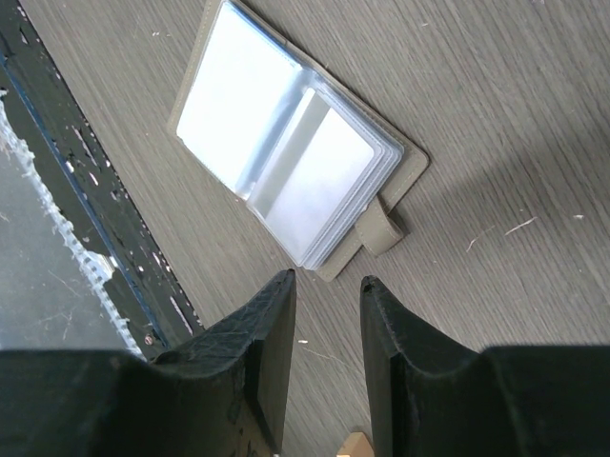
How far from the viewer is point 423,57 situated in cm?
19.3

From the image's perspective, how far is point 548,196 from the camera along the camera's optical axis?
0.181m

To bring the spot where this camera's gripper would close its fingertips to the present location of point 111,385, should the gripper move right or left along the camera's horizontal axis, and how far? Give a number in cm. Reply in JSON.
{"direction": "left", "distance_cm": 2.4}

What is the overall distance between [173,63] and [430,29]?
0.570ft

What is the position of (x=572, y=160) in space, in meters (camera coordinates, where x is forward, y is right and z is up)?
(0.172, 0.117, 0.030)

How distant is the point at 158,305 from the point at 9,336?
0.368m

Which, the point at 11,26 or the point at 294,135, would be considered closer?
the point at 294,135

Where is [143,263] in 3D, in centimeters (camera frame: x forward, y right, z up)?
(37.6, -14.3, -3.1)

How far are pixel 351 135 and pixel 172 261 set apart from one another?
0.210 m

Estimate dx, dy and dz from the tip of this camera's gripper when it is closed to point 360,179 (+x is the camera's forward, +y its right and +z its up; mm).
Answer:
(63, 21, 45)

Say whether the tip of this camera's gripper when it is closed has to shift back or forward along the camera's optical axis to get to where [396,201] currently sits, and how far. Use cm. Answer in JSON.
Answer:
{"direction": "forward", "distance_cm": 7.0}

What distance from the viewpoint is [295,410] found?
32.7 cm

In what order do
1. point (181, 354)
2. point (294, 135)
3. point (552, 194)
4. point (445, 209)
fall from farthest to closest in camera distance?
point (294, 135)
point (445, 209)
point (552, 194)
point (181, 354)

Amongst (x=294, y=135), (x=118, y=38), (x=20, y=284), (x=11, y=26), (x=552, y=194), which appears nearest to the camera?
(x=552, y=194)

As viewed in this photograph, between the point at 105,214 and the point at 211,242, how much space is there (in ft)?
0.427

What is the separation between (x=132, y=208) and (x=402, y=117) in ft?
0.817

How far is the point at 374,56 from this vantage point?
8.14 inches

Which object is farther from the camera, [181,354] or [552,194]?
[552,194]

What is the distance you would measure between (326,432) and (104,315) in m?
0.265

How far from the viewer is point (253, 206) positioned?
269 mm

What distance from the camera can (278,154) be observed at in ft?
0.800

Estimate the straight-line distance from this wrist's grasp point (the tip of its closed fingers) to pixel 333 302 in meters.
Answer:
0.126

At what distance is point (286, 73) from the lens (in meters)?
0.223

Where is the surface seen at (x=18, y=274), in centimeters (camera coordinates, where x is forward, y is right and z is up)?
(52.1, -34.6, -5.6)

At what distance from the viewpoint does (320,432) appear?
320mm

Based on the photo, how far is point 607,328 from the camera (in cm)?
18.4

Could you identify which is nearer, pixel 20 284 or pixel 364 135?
pixel 364 135
